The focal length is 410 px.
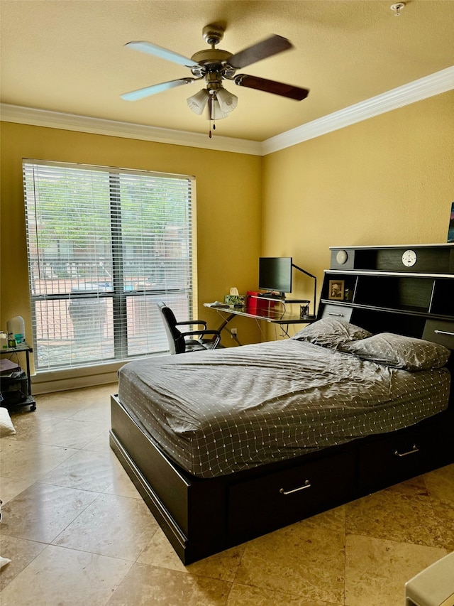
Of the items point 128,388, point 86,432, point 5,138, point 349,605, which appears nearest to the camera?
point 349,605

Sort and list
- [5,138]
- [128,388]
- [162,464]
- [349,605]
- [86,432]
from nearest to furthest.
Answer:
[349,605], [162,464], [128,388], [86,432], [5,138]

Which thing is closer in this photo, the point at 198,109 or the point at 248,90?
the point at 198,109

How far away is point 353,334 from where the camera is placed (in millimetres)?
3311

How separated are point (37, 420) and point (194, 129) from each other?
3.39 meters

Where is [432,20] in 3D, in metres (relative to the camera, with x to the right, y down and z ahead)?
(1.22, -1.67, 2.41)

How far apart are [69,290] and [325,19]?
10.9 feet

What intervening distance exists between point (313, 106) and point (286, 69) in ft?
2.77

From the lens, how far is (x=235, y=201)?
16.9ft

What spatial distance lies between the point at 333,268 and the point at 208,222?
1.75 meters

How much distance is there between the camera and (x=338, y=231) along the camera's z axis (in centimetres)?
419

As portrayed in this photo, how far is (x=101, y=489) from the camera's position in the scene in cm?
247

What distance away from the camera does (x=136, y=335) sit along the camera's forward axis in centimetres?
475

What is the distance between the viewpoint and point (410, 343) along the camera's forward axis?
2.77m

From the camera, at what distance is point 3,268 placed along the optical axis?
3.96 meters

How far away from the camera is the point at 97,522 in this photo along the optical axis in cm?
216

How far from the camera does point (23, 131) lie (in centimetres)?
395

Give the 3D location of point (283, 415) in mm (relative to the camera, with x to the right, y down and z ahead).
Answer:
(279, 559, 2016)

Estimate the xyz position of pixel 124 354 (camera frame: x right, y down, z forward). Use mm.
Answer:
(-1185, 590, 4703)

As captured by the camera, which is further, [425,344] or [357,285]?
[357,285]

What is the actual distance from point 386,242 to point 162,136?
2.71 meters

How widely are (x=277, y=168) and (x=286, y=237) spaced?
883 mm

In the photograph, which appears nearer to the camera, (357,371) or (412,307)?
(357,371)
